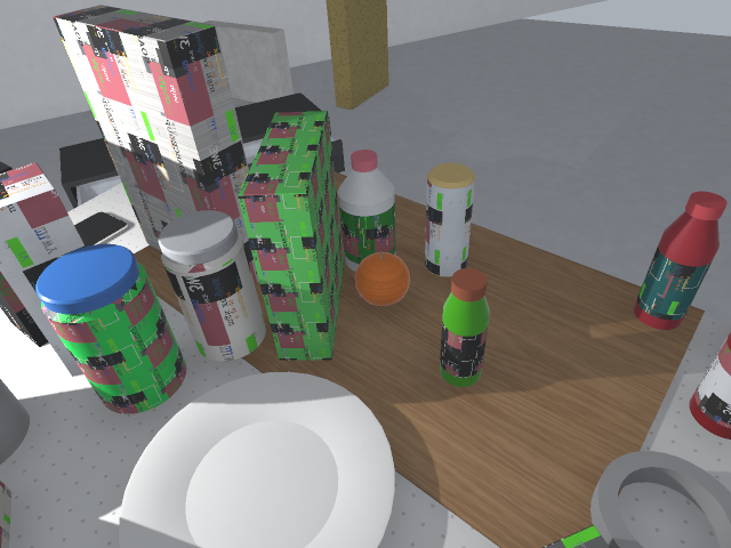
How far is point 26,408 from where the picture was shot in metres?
0.513

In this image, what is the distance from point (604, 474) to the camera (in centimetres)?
39.9

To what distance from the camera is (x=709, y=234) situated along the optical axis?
0.469m

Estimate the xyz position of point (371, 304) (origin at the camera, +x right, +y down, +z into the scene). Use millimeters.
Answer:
(7, 35, 581)

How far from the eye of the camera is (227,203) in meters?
0.551

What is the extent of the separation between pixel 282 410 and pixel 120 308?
0.566 feet

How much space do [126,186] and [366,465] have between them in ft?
1.551

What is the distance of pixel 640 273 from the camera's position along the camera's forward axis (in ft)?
5.975

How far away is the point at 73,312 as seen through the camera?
40.8cm

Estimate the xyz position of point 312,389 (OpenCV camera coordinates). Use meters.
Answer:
(-0.052, 0.113, 0.490)

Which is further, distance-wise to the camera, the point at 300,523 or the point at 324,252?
the point at 324,252

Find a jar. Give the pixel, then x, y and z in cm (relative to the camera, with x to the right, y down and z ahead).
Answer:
[113,327], at (-21.3, 4.5, 42.5)

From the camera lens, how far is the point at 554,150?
8.438ft

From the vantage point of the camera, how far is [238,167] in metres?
0.544

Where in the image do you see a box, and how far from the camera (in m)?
(161, 112), 0.497 m

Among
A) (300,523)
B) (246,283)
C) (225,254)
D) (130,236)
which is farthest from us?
(130,236)

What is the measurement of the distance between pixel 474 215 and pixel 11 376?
186.5 centimetres

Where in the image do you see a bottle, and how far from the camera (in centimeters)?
(681,263), 48.7 centimeters

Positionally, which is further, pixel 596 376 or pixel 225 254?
pixel 596 376

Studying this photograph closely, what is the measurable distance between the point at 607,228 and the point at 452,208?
5.664 ft
